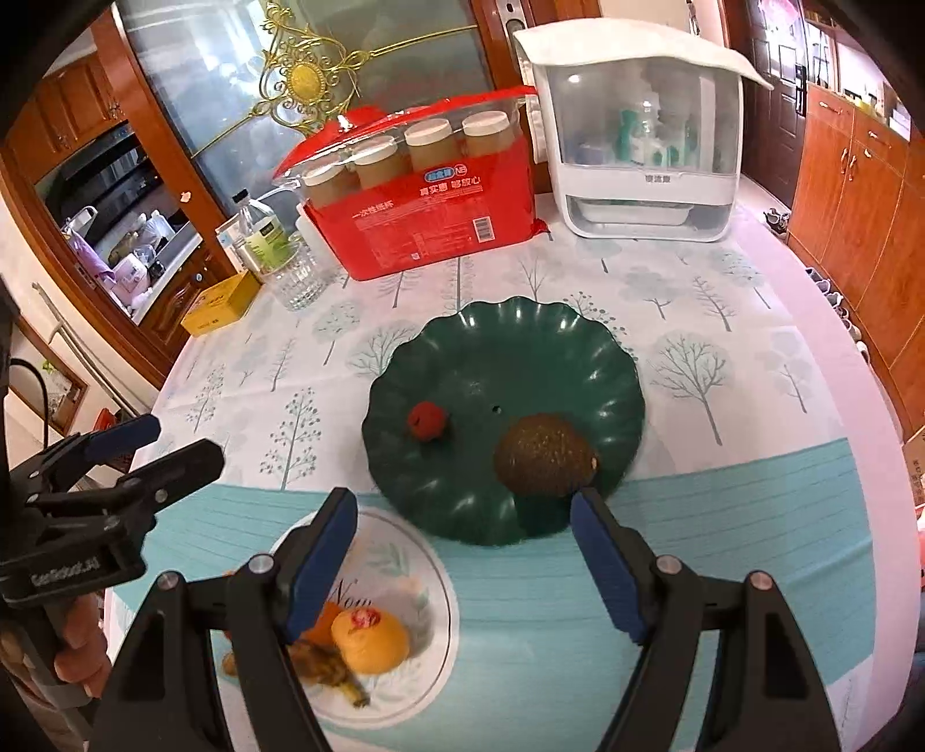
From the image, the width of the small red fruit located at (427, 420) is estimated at 34 mm.
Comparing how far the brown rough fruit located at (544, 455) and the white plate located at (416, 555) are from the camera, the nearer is the brown rough fruit.
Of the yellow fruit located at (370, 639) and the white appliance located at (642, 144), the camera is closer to the yellow fruit.
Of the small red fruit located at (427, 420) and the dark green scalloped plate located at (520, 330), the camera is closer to the small red fruit.
